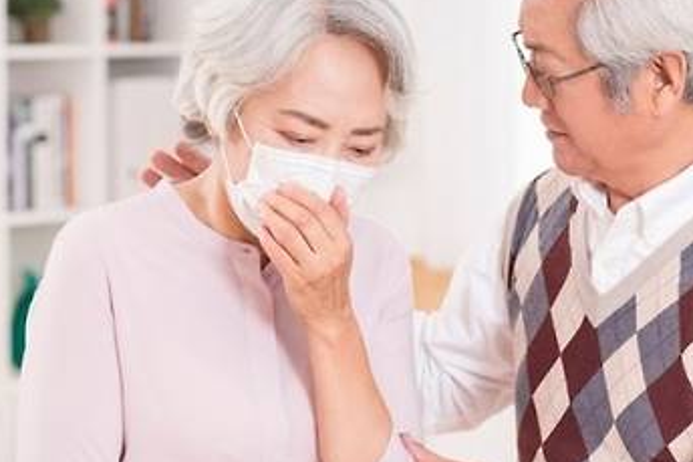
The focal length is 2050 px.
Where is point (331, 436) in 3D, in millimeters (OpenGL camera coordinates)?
(-14, -189, -1877)

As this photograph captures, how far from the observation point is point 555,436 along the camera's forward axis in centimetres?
203

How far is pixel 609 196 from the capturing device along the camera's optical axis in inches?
80.4

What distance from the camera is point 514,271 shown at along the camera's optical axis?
85.0 inches

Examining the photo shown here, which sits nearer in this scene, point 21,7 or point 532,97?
point 532,97

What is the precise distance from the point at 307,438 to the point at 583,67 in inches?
17.3

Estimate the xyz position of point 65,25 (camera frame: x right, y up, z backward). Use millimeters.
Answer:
(-670, 489, -4913)

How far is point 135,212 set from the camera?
1.91 meters

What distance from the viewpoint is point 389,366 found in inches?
78.4

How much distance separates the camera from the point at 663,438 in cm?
193

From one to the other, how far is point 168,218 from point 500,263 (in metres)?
0.45

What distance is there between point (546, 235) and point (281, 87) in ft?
1.30

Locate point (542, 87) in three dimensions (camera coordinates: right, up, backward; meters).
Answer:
(0.19, 0.14, -2.00)

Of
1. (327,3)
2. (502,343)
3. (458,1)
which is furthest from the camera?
(458,1)

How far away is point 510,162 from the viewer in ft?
14.4

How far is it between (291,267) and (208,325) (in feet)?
0.35

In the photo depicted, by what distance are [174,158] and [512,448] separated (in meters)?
1.55

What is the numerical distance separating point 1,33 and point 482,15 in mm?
1074

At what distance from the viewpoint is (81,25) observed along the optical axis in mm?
4869

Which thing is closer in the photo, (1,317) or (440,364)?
(440,364)

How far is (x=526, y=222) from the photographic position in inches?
85.3

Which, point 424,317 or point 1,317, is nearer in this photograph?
point 424,317

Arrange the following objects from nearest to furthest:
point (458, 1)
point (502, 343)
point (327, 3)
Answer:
point (327, 3) → point (502, 343) → point (458, 1)
